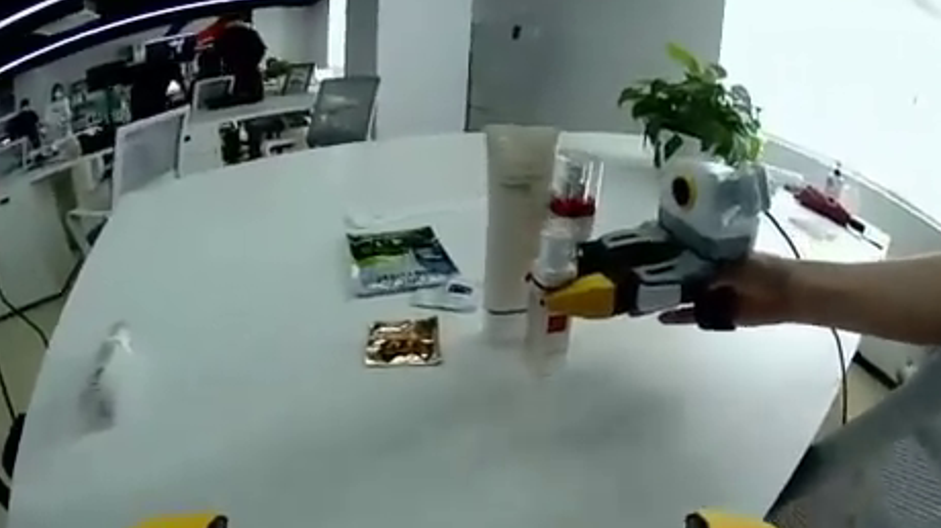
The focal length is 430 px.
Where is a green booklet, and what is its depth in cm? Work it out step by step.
Position in the image: (401, 258)
Edges: (351, 264), (447, 252)
Apparent size = sqrt((447 - 351)**2 + (264 - 252)**2) = 97 px
Actual size ~ 11.5 cm
Distance from the camera = focal length * actual size / apparent size = 430 * 11.5 / 97 = 51.0 cm
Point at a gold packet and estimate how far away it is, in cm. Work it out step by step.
Position in the image: (404, 342)
Edges: (367, 340), (438, 340)
Apparent size = 438 - 367 = 71 px
Actual size ~ 6.4 cm
Distance from the camera = focal length * actual size / apparent size = 430 * 6.4 / 71 = 38.8 cm
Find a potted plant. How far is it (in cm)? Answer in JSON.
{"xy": [694, 107], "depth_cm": 83.8}
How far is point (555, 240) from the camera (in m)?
0.279
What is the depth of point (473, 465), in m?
0.275
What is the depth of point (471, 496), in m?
0.255
